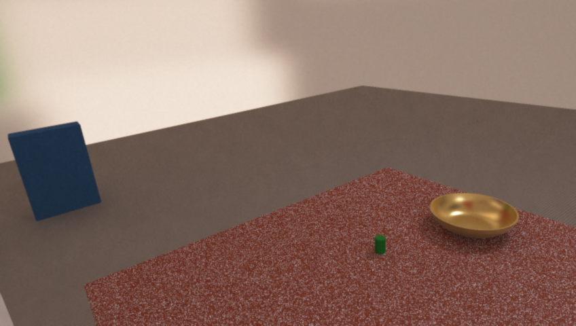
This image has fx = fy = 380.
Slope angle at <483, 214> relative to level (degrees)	31°
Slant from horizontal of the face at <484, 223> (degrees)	0°
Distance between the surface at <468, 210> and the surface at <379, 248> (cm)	21.8 centimeters
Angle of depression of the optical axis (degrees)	20°
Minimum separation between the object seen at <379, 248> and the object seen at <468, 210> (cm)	10.2 centimeters
